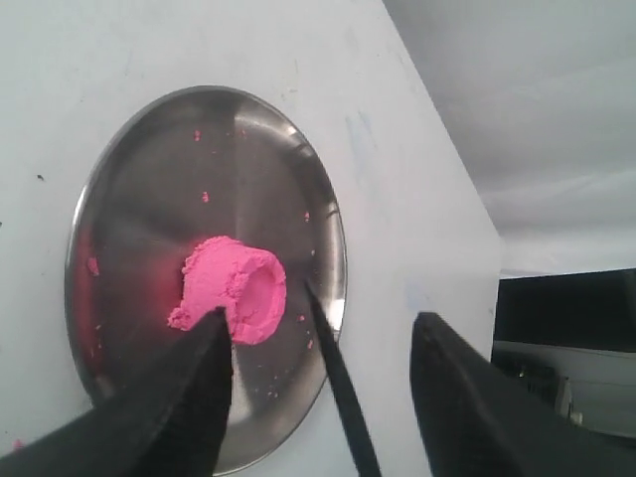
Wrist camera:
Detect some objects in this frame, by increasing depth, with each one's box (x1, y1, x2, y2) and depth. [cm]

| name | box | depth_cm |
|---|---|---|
| pink dough | [168, 236, 286, 345] | 31.8 |
| metal plate | [66, 86, 346, 474] | 33.7 |

